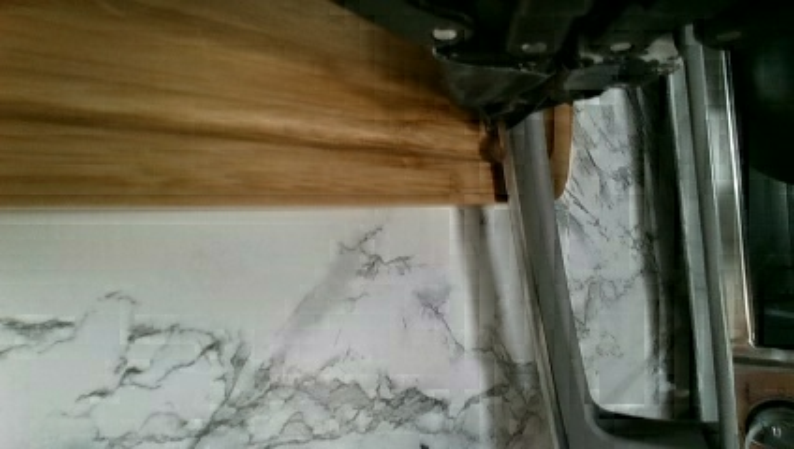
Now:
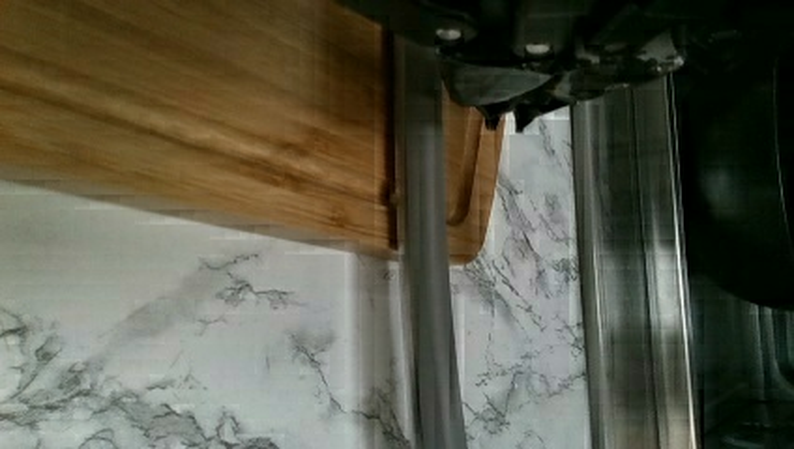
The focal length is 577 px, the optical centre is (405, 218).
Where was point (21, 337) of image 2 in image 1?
[217, 351]
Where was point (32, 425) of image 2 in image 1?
[242, 424]
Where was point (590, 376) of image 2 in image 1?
[647, 273]
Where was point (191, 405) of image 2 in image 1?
[355, 374]
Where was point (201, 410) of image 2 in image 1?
[362, 377]
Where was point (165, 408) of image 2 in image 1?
[337, 382]
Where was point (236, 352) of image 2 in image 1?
[379, 321]
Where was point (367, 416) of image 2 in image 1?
[484, 350]
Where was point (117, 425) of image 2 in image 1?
[304, 407]
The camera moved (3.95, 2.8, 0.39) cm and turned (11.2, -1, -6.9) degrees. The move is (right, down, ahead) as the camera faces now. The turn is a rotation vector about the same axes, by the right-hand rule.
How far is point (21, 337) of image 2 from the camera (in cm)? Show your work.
Same point in image 1: (217, 351)
Lens distortion: small
Corrected for the turn = (217, 351) rotated by (-11.2, 1, 6.9) degrees = (194, 450)
Parallax in x = 194 - 21 = 173 px
Pixels from centre = 194 - 405 = -211 px
Depth = (focal length × move right - pixels from centre × move ahead) / parallax = (577 × 3.95 - (-211) × 0.39) / 173 = (2279.15 - (-82.29)) / 173 = 2361.44 / 173 = 13.6 cm
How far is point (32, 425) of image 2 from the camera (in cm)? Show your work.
Same point in image 1: (242, 424)
Lens distortion: small
Corrected for the turn = (242, 424) rotated by (-11.2, 1, 6.9) degrees = (206, 537)
Parallax in x = 206 - 32 = 174 px
Pixels from centre = 206 - 405 = -199 px
Depth = (focal length × move right - pixels from centre × move ahead) / parallax = (577 × 3.95 - (-199) × 0.39) / 174 = (2279.15 - (-77.61)) / 174 = 2356.76 / 174 = 13.5 cm
